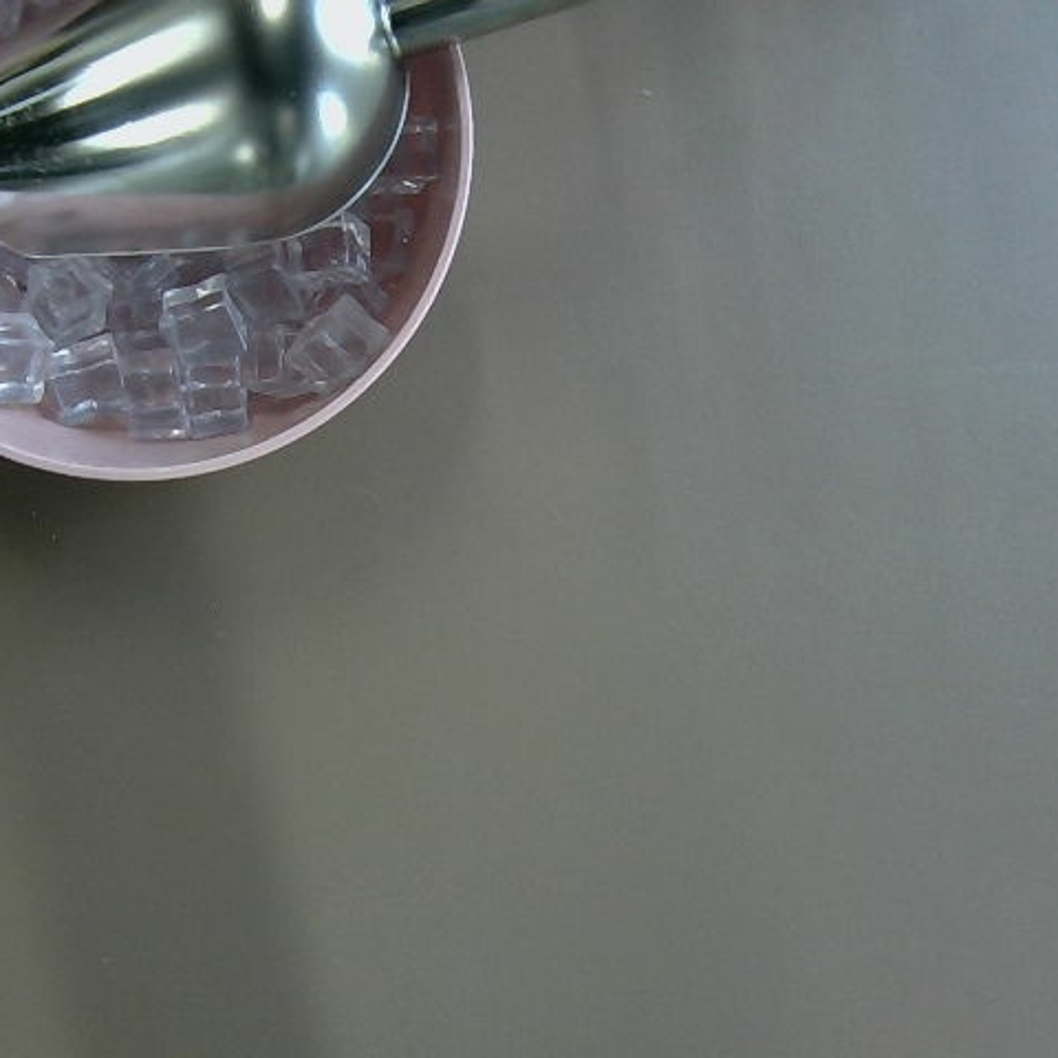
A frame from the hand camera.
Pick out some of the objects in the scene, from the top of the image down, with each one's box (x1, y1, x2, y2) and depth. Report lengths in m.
clear ice cube: [375, 117, 441, 194], 0.329 m
clear ice cube: [357, 194, 417, 282], 0.341 m
clear ice cube: [287, 212, 373, 291], 0.330 m
clear ice cube: [227, 247, 309, 328], 0.331 m
clear ice cube: [24, 258, 112, 344], 0.331 m
clear ice cube: [161, 276, 245, 366], 0.335 m
clear ice cube: [284, 295, 390, 392], 0.328 m
clear ice cube: [240, 324, 313, 399], 0.339 m
clear ice cube: [40, 335, 126, 428], 0.341 m
clear ice cube: [117, 346, 190, 441], 0.342 m
clear ice cube: [183, 364, 249, 439], 0.344 m

